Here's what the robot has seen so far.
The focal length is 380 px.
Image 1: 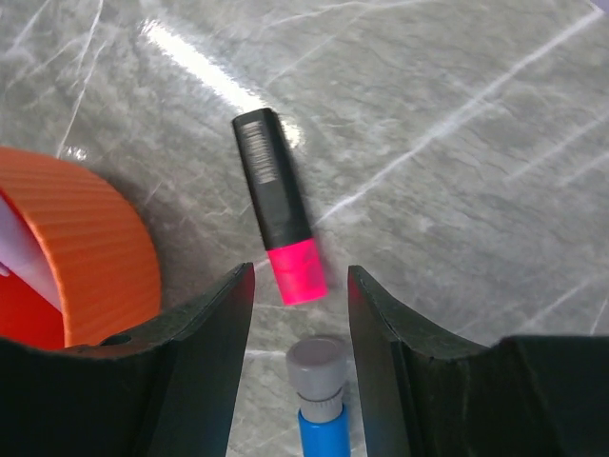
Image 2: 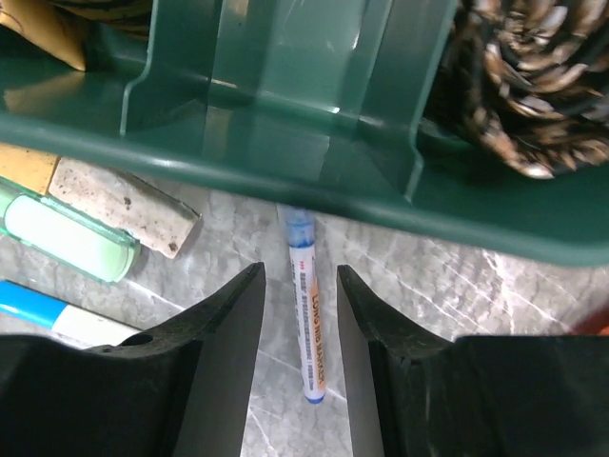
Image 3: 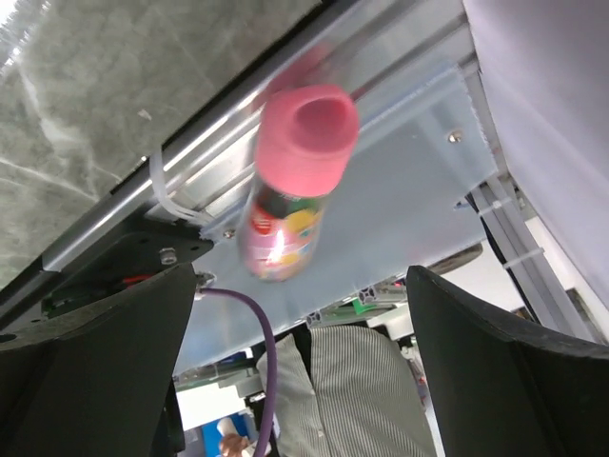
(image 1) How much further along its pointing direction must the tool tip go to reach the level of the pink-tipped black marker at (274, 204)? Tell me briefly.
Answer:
About 54mm along the axis.
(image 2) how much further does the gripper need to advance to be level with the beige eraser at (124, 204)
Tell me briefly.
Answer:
18mm more.
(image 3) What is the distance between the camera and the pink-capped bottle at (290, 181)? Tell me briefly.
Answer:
Around 168mm.
